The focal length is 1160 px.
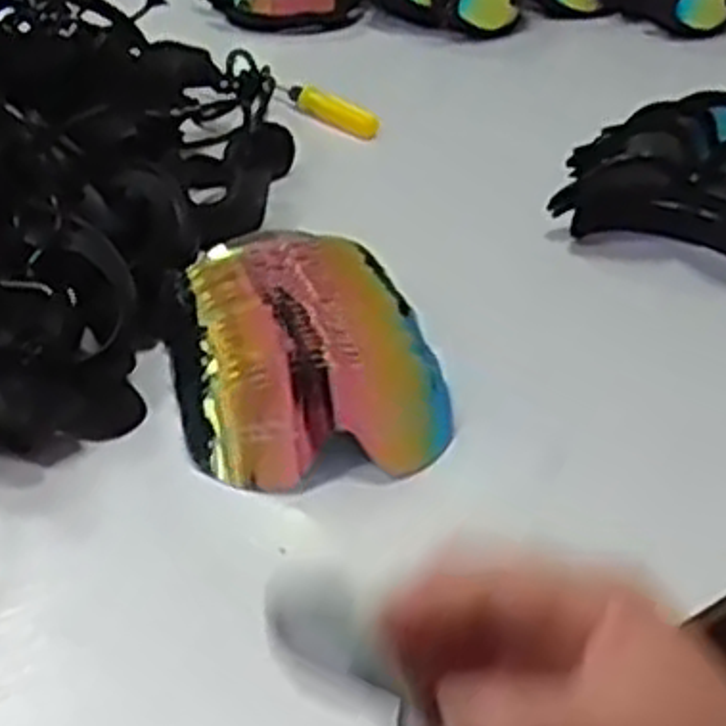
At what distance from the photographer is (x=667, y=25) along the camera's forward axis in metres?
1.086

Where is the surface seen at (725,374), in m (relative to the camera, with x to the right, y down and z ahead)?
(0.237, 0.008, 0.772)

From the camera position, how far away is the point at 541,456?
88.4cm

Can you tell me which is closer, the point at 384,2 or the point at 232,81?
the point at 232,81

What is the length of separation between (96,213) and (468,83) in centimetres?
50.1

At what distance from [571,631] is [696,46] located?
85.1 cm

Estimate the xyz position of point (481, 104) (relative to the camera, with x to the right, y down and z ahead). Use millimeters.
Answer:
(107, -234, 1058)

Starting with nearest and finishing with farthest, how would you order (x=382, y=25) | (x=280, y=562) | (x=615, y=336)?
(x=280, y=562), (x=615, y=336), (x=382, y=25)

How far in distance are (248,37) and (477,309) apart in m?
0.411

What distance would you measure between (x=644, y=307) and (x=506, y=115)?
389mm

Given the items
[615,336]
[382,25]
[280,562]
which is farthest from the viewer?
[382,25]

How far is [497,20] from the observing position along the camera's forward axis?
105.3cm

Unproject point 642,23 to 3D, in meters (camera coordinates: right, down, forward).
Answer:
(0.260, -0.316, 1.097)

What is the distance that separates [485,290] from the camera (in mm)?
775

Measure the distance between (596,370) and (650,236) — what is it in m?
0.104

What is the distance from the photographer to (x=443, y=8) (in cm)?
103.8

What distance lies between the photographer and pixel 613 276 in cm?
72.3

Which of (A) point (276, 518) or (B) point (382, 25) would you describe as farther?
(B) point (382, 25)

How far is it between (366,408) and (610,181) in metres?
0.299

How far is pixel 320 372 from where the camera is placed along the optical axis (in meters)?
0.530

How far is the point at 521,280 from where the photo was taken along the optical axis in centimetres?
75.4

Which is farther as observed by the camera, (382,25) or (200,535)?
(382,25)

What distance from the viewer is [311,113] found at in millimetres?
873
